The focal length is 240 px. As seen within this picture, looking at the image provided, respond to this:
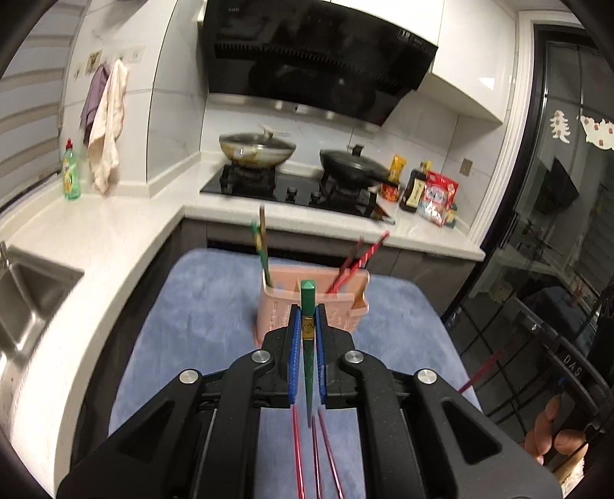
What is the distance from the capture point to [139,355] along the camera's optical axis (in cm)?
29.4

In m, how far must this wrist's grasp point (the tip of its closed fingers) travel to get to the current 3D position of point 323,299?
0.21

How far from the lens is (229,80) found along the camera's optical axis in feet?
2.72

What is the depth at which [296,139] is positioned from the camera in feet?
3.75

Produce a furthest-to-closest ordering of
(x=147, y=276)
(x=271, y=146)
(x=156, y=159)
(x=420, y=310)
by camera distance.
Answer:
(x=271, y=146)
(x=156, y=159)
(x=420, y=310)
(x=147, y=276)

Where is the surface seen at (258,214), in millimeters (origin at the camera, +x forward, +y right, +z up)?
(711, -153, 107)

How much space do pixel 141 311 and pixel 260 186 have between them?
63.9 centimetres

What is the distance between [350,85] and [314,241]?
2.406 feet

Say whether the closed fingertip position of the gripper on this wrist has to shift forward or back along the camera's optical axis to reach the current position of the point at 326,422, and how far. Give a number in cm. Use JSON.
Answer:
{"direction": "forward", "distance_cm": 16.4}

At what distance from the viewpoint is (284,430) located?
270mm

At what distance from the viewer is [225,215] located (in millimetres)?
698

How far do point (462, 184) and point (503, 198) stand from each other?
0.981 feet

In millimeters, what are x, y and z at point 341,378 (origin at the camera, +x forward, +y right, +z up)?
(70, 11, -43)

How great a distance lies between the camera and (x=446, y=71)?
0.64m

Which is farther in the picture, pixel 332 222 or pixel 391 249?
pixel 391 249

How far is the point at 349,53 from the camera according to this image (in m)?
0.65

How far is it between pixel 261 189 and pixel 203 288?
1.692 feet

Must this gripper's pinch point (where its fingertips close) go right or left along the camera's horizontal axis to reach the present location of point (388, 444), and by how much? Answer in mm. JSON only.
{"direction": "right", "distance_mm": 19}

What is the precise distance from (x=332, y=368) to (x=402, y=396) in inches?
1.03

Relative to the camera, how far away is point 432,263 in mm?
927

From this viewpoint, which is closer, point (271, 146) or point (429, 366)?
point (429, 366)

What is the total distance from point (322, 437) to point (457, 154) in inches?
59.71

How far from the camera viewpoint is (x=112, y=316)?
0.30 metres

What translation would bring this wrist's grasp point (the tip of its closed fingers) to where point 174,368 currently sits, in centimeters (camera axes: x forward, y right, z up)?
(17.2, -21.7, -15.9)

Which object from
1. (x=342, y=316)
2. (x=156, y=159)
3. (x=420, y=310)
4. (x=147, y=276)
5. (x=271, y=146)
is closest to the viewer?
(x=342, y=316)

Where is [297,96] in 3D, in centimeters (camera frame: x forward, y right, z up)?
(93.7, -5.0, 71.3)
